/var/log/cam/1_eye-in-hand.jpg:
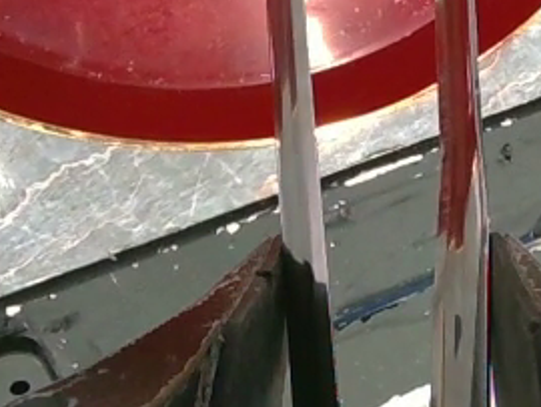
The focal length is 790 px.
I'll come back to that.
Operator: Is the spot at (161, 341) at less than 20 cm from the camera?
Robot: yes
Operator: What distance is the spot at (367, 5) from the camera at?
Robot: about 25.6 cm
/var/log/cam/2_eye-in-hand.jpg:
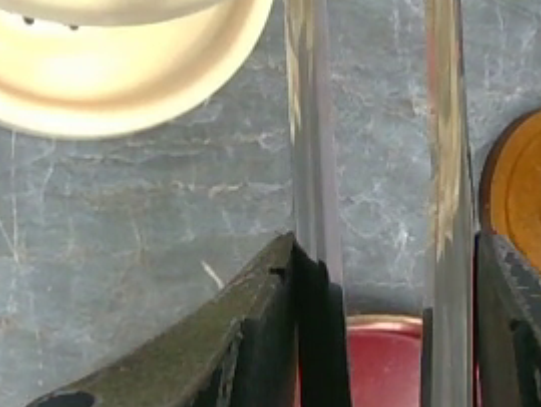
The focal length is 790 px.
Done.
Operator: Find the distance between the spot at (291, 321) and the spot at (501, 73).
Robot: about 31.9 cm
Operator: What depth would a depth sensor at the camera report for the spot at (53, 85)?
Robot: about 32.6 cm
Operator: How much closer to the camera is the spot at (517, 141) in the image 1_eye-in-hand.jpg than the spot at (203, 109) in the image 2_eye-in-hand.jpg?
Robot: 5.1 cm
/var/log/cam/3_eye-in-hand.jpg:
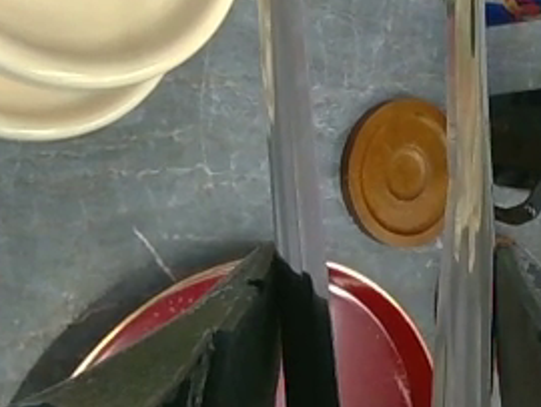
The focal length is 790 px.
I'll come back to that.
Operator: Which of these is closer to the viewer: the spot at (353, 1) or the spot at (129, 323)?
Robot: the spot at (129, 323)
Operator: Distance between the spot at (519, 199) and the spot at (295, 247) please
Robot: about 46.6 cm
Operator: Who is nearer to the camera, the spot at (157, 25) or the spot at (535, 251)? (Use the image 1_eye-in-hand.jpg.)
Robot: the spot at (157, 25)
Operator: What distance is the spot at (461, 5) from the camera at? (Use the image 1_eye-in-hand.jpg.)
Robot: about 15.2 cm
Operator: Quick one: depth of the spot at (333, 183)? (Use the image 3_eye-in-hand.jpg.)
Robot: about 55.0 cm
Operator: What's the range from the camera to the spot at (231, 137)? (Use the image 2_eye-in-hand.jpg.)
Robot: about 36.1 cm
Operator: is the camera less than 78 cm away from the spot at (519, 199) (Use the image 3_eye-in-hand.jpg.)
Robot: yes
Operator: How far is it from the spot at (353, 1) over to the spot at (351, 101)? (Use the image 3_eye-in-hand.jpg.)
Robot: about 7.1 cm
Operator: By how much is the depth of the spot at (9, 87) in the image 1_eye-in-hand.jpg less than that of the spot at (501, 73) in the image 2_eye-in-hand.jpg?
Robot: 18.7 cm
